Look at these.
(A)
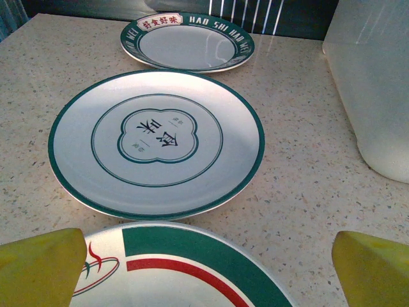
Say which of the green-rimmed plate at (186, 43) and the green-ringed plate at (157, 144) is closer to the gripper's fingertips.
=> Pretty sure it's the green-ringed plate.
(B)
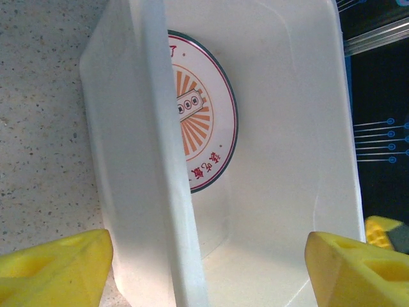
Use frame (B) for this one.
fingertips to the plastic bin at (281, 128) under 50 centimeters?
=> yes
